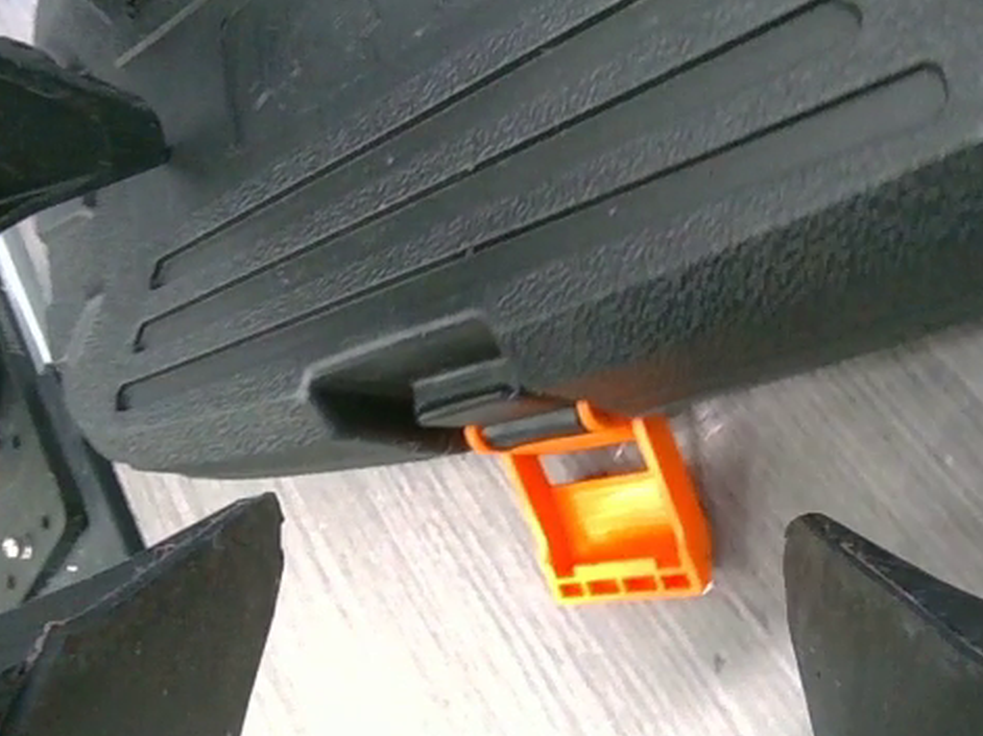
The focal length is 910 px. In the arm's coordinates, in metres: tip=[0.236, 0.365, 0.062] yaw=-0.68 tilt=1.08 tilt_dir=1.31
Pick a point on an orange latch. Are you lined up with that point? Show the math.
Orange latch: at (616, 524)
Where the gripper would land if lowered straight down: (656, 518)
Error right in the image ≈ -0.009 m
Error up in the image ≈ -0.001 m
Image right, in the arm's axes = (cos(yaw), sin(yaw)) = (cos(-0.68), sin(-0.68)) = (0.778, -0.629)
Image up, in the arm's axes = (-sin(yaw), cos(yaw)) = (0.629, 0.778)
Move = error right × image right + error up × image up = -0.009 × (0.778, -0.629) + (-0.001) × (0.629, 0.778) = (-0.008, 0.005) m
New position = tip + move = (0.236, 0.365) + (-0.008, 0.005) = (0.228, 0.370) m
Distance to move = √((-0.008)² + 0.005²) = 0.009 m
Lined up (within 0.02 m)? 0.009 < 0.02, so yes
